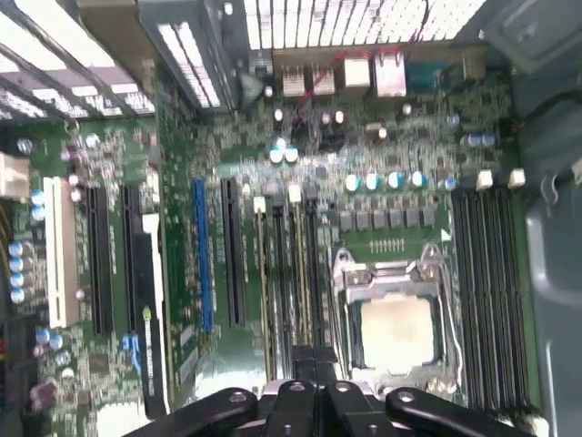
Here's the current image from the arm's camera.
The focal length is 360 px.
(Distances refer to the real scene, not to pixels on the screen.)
Input: Tell me the distance between the spot at pixel x=481, y=322 and the spot at pixel x=197, y=253. Use a full sentence.
Output: A straight line from the spot at pixel x=481, y=322 to the spot at pixel x=197, y=253 would be 179 mm long.
Input: How far away from the viewer does the spot at pixel x=542, y=339 sit? Use a full sentence.
Output: In camera coordinates, the spot at pixel x=542, y=339 has a depth of 222 mm.
Input: distance between the CPU socket at x=397, y=329 and the spot at pixel x=542, y=339? Use a full sentence.
Output: The 3D distance between the CPU socket at x=397, y=329 and the spot at pixel x=542, y=339 comes to 93 mm.
